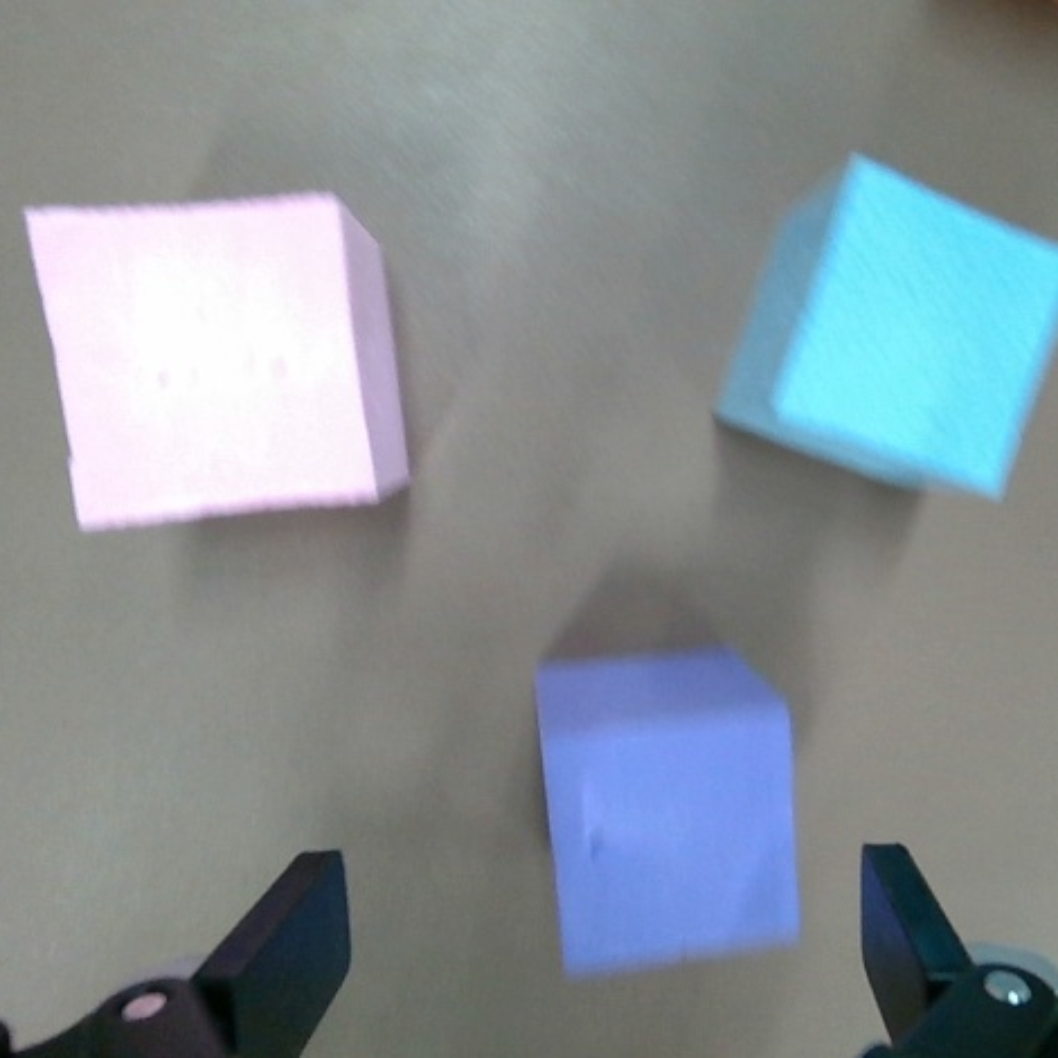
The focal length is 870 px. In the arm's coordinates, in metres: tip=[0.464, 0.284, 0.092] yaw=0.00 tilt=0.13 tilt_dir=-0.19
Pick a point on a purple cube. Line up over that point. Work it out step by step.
Purple cube: at (669, 809)
Going straight down, the gripper lands at: (592, 775)
Error right in the image ≈ 0.018 m
Error up in the image ≈ -0.010 m
Image right, in the arm's axes = (cos(yaw), sin(yaw)) = (cos(0.00), sin(0.00)) = (1.000, 0.000)
Image up, in the arm's axes = (-sin(yaw), cos(yaw)) = (0.000, 1.000)
Move = error right · image right + error up · image up = 0.018 · (1.000, 0.000) + (-0.010) · (0.000, 1.000) = (0.018, -0.010) m
Goal = tip + move = (0.464, 0.284) + (0.018, -0.010) = (0.482, 0.274) m
Distance to move = √(0.018² + (-0.010)²) = 0.021 m
Lined up before the move (within 0.02 m)? 0.021 ≥ 0.02, so no
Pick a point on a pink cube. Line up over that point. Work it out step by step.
Pink cube: at (217, 356)
Going straight down, the gripper lands at: (592, 775)
Error right in the image ≈ -0.075 m
Error up in the image ≈ 0.096 m
Image right, in the arm's axes = (cos(yaw), sin(yaw)) = (cos(0.00), sin(0.00)) = (1.000, 0.000)
Image up, in the arm's axes = (-sin(yaw), cos(yaw)) = (0.000, 1.000)
Move = error right · image right + error up · image up = -0.075 · (1.000, 0.000) + 0.096 · (0.000, 1.000) = (-0.075, 0.096) m
Goal = tip + move = (0.464, 0.284) + (-0.075, 0.096) = (0.389, 0.380) m
Distance to move = √((-0.075)² + 0.096²) = 0.122 m
Lined up before the move (within 0.02 m)? 0.122 ≥ 0.02, so no
